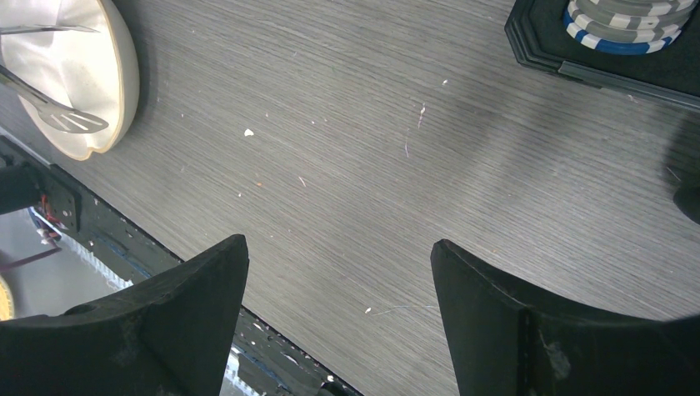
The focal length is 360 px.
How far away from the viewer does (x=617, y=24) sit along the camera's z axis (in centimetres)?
13.0

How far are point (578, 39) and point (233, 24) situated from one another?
0.802ft

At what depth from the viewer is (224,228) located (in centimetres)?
36.9

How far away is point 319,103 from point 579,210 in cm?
18.6

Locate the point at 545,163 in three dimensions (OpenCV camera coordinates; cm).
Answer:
(11.6, -2.0, 21.4)

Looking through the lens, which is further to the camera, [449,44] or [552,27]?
[449,44]

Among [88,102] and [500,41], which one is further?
[88,102]

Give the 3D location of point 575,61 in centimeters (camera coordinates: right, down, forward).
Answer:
(9.1, -5.5, 14.6)

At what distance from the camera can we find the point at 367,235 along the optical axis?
0.288m

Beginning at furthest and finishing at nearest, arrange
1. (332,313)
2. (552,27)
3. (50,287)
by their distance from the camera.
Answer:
(50,287) → (332,313) → (552,27)

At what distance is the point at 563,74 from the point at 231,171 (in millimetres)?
276

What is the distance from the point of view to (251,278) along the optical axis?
37.2 centimetres

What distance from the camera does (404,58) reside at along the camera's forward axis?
9.16 inches

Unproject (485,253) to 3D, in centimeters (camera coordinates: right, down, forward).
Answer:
(9.3, 3.8, 24.8)

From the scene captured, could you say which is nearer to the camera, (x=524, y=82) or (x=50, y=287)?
(x=524, y=82)

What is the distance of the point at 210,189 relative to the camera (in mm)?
360

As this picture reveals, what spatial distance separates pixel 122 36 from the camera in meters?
0.314

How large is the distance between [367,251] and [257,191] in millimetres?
117

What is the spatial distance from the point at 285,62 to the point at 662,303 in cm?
29.0

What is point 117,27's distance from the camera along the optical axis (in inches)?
12.16

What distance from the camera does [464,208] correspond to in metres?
0.244

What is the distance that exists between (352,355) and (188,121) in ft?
0.894

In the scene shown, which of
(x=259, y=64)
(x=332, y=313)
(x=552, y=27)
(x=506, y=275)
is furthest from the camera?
(x=332, y=313)
